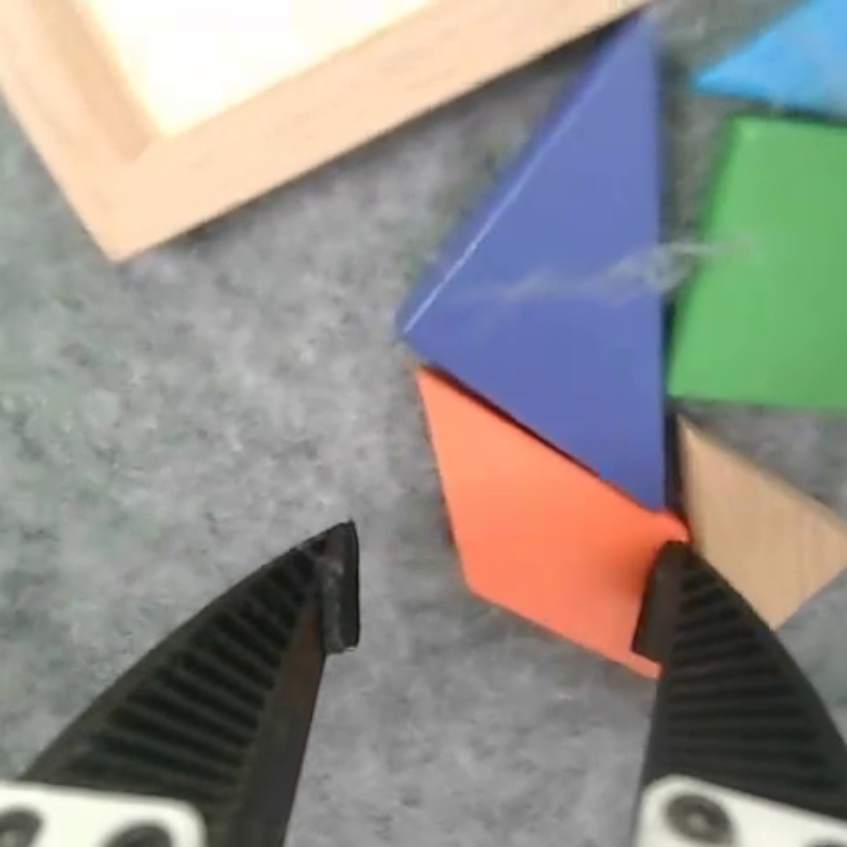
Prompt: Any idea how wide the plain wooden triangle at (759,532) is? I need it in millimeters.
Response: Close to 16mm.

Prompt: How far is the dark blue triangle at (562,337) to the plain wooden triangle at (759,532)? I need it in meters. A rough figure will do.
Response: 0.04m

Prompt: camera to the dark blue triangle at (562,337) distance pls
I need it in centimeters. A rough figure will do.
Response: It's about 10cm away.

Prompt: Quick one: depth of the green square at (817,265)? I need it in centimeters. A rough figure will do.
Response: The camera is 10cm from the green square at (817,265).

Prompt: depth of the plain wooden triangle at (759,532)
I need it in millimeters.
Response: 114mm, roughly.

